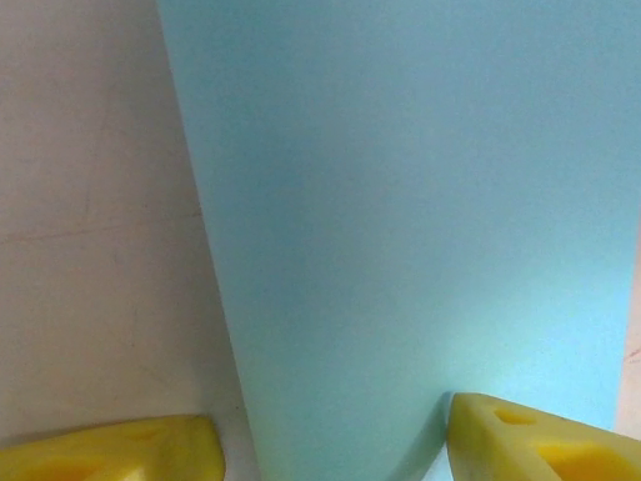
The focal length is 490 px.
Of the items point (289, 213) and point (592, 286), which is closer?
point (289, 213)

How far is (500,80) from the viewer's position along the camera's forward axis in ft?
0.269

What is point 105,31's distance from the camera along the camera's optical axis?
0.064 metres

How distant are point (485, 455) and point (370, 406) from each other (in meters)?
0.023

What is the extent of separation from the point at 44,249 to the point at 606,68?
9.9 centimetres

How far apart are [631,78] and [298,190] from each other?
6.7 cm

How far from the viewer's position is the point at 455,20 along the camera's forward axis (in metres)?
0.076

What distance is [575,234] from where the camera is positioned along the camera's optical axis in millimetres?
99

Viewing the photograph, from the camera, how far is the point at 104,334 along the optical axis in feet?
0.251

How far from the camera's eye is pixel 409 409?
0.097 meters

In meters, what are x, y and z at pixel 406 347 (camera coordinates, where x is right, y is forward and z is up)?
(0.016, 0.092, -0.020)

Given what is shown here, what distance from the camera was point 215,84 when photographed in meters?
0.068

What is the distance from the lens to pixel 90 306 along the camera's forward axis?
0.075m

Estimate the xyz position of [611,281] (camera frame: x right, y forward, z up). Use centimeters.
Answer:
(6.3, 10.7, -0.9)

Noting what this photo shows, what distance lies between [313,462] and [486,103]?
0.238ft

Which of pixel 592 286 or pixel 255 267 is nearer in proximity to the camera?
pixel 255 267

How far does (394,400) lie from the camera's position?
9.5 cm

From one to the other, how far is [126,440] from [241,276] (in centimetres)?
3.0

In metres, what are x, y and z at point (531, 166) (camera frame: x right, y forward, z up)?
(0.038, 0.090, 0.013)
